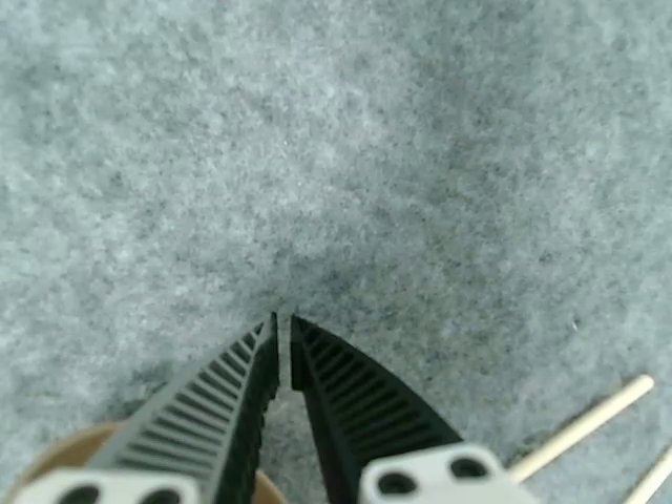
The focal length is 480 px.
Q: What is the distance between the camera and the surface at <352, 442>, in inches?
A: 3.2 inches.
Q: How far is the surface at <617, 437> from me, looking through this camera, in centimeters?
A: I'd say 17.4 centimeters.
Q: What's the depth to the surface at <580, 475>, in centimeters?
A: 17.6 centimeters, roughly.
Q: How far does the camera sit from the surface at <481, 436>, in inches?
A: Close to 6.5 inches.
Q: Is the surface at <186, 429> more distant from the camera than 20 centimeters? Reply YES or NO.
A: NO
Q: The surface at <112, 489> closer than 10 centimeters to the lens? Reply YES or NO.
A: YES
